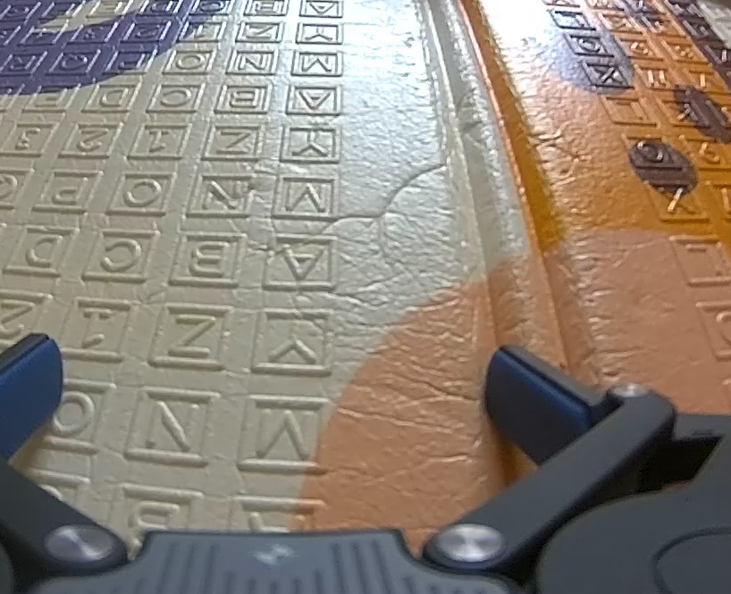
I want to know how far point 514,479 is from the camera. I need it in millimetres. ~137 mm
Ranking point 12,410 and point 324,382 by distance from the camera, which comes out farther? point 324,382
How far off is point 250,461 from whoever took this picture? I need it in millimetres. ~136 mm
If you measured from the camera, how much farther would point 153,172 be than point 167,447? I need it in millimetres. ~60 mm
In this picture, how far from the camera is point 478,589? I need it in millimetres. ~60 mm
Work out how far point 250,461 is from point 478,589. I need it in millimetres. ~83 mm
